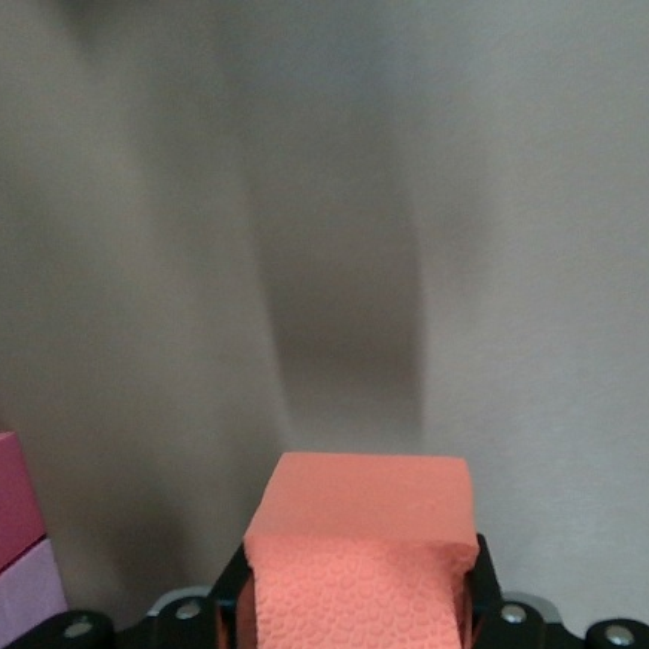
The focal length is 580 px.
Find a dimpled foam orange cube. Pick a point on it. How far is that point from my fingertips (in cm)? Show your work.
Where the fingertips would meet: at (365, 581), depth: about 16.4 cm
Dimpled foam orange cube: at (355, 597), depth: about 13.4 cm
Ahead = object depth - fingertip depth = 13.4 - 16.4 = -3.0 cm
Right of the fingertips: about -0.1 cm
Down from the fingertips: about -0.8 cm
Straight-line distance = sqrt(ahead^2 + right^2 + down^2) = sqrt((-3.0)^2 + (-0.1)^2 + (-0.8)^2) = 3.1 cm
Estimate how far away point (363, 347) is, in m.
0.266
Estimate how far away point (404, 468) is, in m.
0.171
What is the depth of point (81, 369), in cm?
28.3
